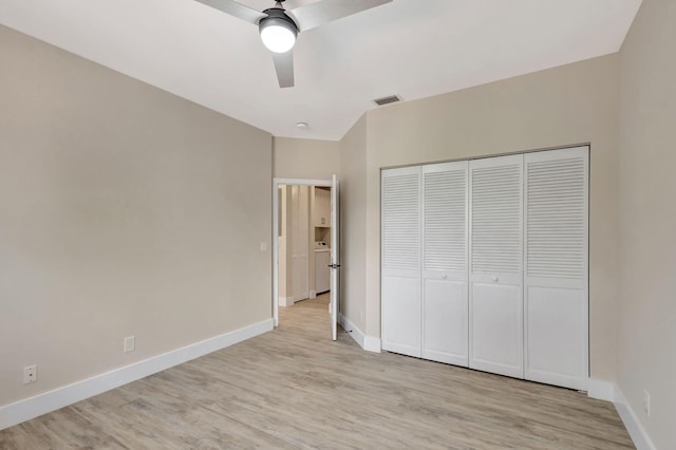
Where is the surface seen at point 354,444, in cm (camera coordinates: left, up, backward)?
(-10, -139, -205)

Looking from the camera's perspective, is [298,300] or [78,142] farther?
[298,300]

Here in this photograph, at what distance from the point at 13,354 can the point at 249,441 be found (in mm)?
1770

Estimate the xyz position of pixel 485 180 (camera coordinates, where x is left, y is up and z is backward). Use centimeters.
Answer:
(-140, 43, -308)

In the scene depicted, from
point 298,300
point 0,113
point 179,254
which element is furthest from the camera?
point 298,300

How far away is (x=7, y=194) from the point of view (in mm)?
2225

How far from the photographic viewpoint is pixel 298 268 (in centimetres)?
621

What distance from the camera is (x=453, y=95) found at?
10.4ft

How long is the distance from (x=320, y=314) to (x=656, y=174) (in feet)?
14.5

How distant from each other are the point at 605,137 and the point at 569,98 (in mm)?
422

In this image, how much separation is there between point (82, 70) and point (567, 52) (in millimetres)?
3828

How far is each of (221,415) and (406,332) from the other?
1.97m

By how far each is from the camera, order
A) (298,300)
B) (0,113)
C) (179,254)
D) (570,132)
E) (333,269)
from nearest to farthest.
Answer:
(0,113)
(570,132)
(179,254)
(333,269)
(298,300)

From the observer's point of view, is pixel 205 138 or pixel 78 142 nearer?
pixel 78 142

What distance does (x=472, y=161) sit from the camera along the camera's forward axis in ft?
10.3

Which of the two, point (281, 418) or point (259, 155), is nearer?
point (281, 418)

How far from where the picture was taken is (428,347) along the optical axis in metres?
3.36

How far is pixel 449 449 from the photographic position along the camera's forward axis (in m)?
1.99

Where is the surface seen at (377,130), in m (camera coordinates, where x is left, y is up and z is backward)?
(-0.44, 1.06, -3.61)

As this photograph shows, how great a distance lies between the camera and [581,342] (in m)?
2.63

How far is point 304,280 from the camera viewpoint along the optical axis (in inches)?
252

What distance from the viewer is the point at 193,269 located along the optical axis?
11.5 feet

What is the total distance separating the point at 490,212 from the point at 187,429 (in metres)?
3.02
